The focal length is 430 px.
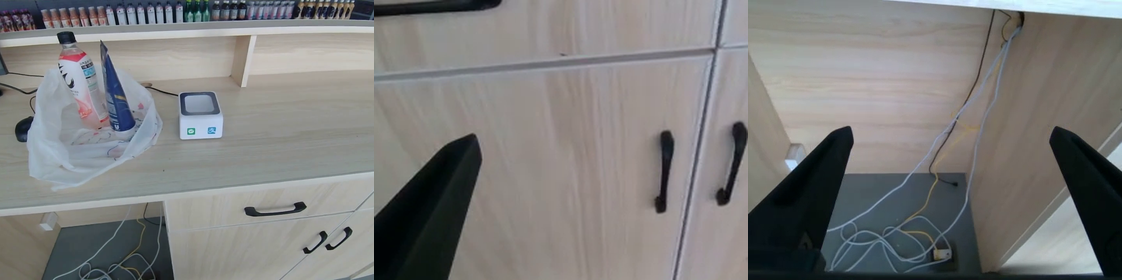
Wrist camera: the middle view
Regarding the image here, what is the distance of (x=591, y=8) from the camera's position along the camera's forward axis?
1.096ft

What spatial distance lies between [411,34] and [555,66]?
0.115m

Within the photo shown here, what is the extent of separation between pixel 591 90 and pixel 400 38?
16.2 cm

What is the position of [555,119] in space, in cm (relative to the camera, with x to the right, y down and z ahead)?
(-0.4, -2.0, 42.7)

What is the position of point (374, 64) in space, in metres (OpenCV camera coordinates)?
(-0.149, -0.061, 0.369)

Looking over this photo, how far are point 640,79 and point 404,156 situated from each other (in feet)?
0.845

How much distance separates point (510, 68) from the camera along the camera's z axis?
37.6 centimetres

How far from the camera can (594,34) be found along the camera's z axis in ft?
1.154

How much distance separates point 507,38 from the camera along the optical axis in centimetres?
35.2

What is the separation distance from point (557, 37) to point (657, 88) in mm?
111

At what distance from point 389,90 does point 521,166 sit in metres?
0.155

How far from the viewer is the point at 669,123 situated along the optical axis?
0.436 meters

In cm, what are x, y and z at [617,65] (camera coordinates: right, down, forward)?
(5.1, -6.6, 37.8)

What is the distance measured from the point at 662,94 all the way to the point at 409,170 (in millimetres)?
283

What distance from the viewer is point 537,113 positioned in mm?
422

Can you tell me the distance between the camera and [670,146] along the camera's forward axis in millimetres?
440

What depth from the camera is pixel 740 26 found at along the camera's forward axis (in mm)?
353

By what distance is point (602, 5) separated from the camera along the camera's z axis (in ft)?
1.091
